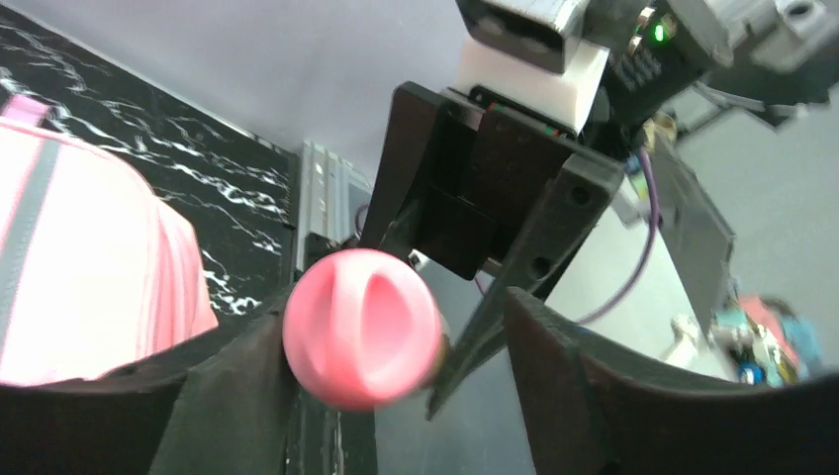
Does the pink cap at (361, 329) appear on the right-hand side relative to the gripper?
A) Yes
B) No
B
